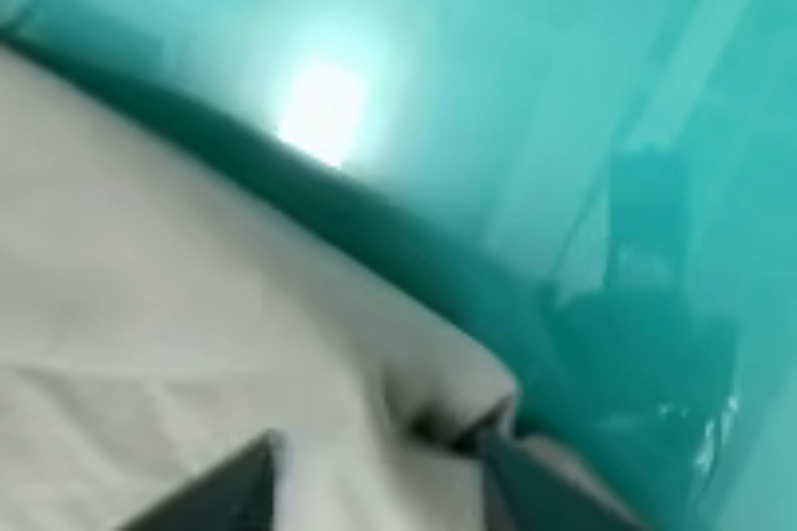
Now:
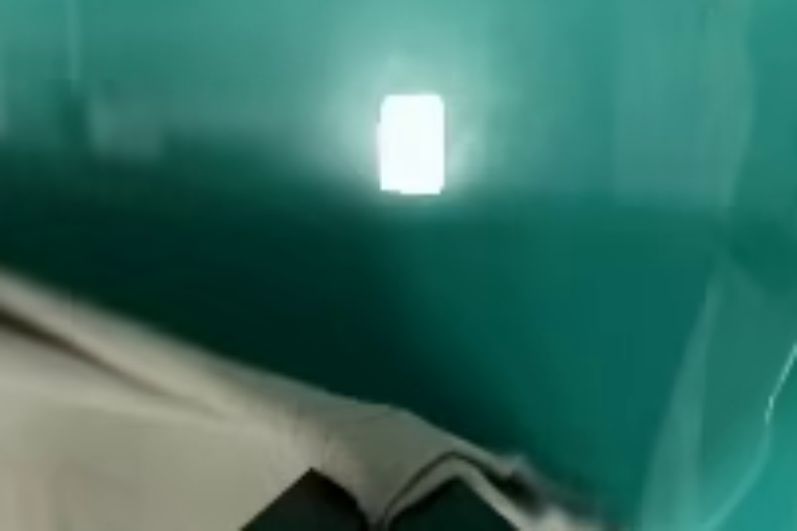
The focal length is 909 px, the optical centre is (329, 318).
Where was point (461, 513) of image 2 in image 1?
on the gripper
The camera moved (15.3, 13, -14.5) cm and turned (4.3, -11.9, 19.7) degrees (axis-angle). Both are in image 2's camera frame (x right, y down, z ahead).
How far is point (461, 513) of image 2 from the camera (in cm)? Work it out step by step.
In image 1: it moves with the camera, so can't triangulate
Depth by eye ≈ 13.1 cm
